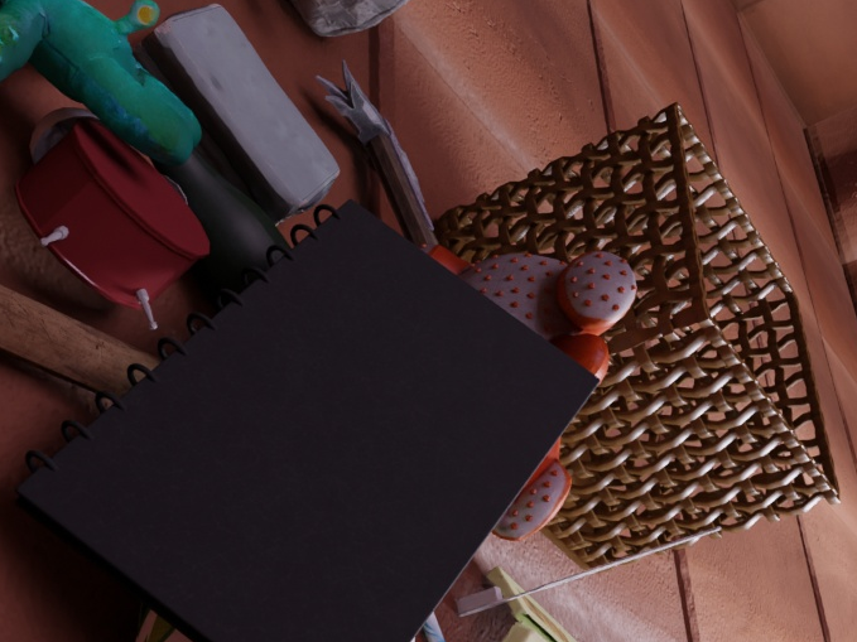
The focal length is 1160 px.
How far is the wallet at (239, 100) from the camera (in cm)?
68.3
